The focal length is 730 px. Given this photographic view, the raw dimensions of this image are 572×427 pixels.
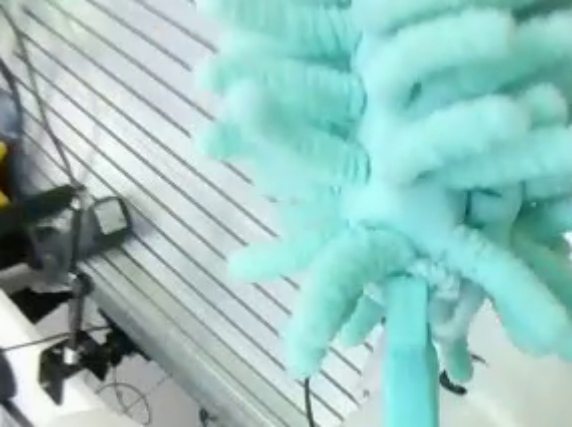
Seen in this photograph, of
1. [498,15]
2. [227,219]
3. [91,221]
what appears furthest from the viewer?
[91,221]

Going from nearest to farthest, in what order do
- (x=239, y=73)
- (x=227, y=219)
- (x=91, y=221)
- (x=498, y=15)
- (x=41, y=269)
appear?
(x=498, y=15) < (x=239, y=73) < (x=227, y=219) < (x=91, y=221) < (x=41, y=269)

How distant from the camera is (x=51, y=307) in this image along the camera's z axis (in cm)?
90.7

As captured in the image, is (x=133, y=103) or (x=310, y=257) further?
(x=133, y=103)

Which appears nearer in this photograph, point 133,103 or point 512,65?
point 512,65

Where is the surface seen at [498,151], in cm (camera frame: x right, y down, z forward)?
(3.0, -0.9, 10.0)

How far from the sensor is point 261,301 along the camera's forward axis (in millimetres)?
673

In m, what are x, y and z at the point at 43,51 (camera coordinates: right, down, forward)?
(-0.287, -0.195, 0.814)

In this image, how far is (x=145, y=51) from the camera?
0.699 metres

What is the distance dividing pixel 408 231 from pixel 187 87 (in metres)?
0.587

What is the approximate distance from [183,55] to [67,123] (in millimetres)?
221

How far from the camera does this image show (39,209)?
623 millimetres

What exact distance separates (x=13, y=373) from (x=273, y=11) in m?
0.842

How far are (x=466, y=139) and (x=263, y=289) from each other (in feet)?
1.897

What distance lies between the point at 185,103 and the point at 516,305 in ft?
1.963

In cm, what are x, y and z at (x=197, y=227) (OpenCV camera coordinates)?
(-8.6, 1.2, 70.7)

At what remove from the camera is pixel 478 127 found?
3.80 inches

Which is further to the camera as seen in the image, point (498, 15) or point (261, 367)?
point (261, 367)

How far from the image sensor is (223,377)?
736 millimetres

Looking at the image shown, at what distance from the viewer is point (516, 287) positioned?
0.105m

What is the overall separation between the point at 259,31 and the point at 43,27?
76.5cm

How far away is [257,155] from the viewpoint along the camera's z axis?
0.118m

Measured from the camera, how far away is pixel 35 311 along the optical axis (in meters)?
0.889
